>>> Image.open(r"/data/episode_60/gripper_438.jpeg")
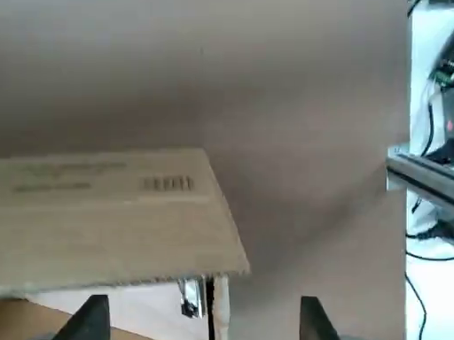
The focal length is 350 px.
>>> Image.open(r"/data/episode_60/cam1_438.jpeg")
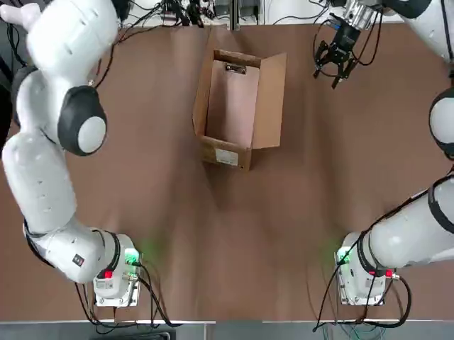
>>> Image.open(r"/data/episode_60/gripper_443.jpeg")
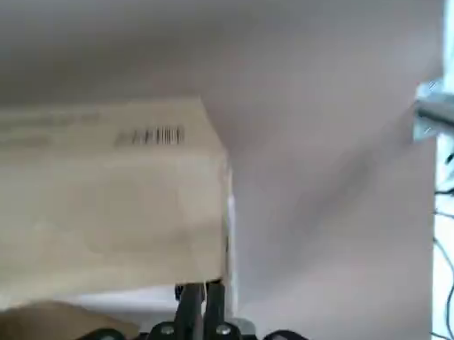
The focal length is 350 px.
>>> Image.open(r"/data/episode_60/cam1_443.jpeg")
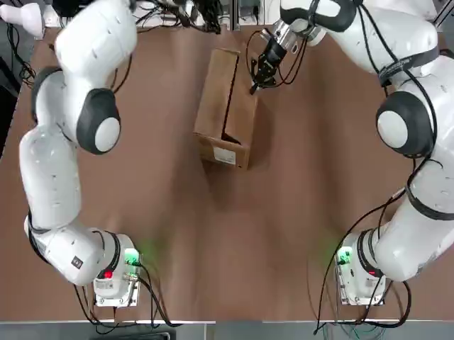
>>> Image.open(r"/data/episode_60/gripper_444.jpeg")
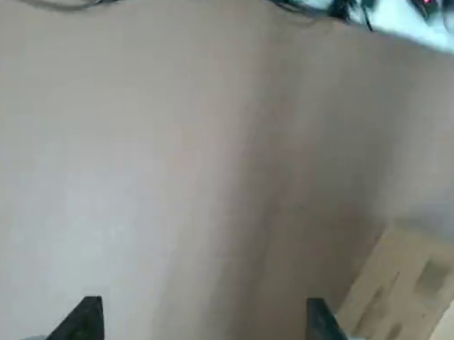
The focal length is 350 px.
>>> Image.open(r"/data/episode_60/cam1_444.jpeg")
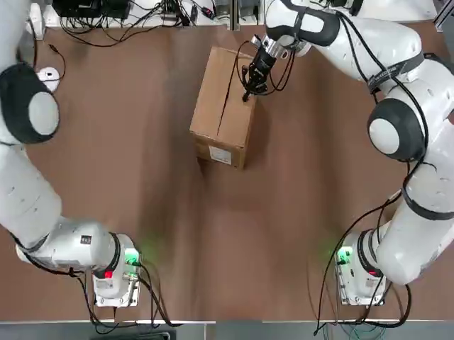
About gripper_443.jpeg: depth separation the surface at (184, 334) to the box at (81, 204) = 80 mm
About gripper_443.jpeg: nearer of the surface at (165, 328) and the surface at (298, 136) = the surface at (165, 328)
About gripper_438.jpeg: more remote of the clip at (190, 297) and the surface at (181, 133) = the surface at (181, 133)
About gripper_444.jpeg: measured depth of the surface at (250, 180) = 586 mm
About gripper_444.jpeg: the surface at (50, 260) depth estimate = 562 mm
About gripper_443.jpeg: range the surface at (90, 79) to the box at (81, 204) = 246 mm
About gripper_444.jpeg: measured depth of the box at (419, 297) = 461 mm
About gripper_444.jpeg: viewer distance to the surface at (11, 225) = 555 mm
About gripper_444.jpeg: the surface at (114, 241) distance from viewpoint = 571 mm
